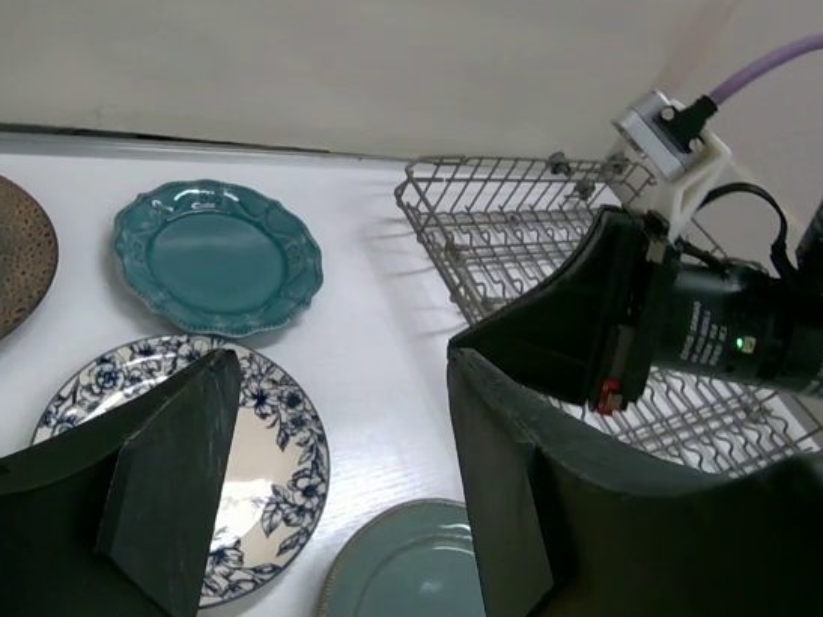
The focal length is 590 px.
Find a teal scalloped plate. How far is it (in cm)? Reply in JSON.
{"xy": [214, 255], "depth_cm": 58.8}
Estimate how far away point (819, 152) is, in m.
0.743
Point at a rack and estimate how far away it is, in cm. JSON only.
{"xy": [498, 221], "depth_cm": 79.5}
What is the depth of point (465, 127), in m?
0.856
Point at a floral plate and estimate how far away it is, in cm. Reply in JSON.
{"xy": [277, 473], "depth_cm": 46.3}
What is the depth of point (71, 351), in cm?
47.9
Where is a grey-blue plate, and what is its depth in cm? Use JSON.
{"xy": [400, 587], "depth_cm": 43.7}
